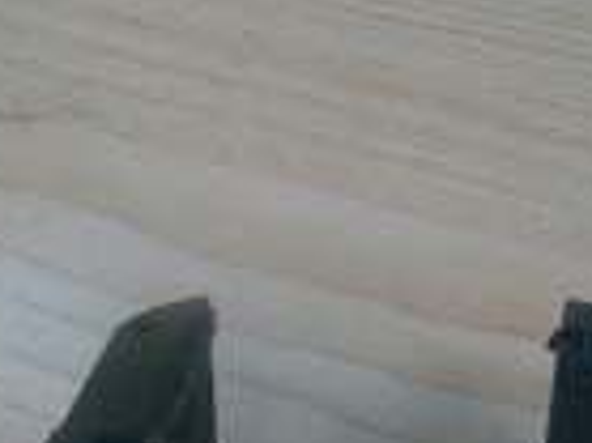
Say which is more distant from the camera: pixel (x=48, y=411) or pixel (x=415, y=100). pixel (x=415, y=100)
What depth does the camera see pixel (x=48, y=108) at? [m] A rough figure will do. approx. 0.17 metres
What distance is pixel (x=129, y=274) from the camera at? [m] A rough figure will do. approx. 0.15 metres
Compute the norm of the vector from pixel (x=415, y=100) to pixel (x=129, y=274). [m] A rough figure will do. approx. 0.06 metres
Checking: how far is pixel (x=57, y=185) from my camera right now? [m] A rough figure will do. approx. 0.16 metres
